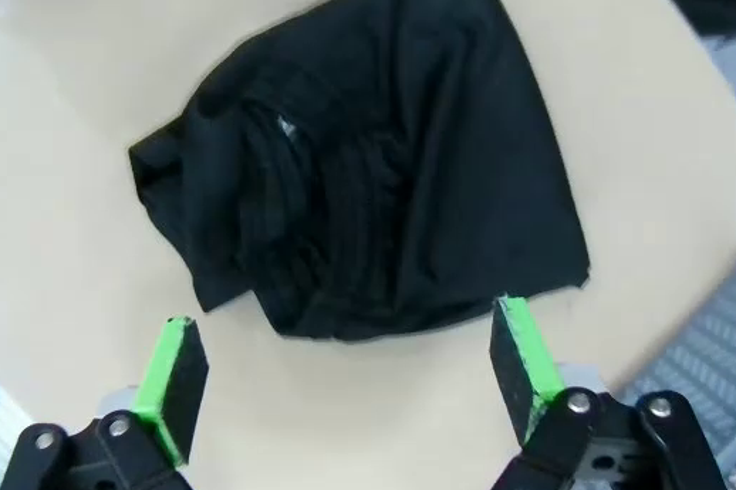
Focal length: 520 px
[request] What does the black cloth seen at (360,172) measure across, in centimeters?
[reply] around 24.3 centimeters
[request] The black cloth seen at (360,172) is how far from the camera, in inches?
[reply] around 11.0 inches
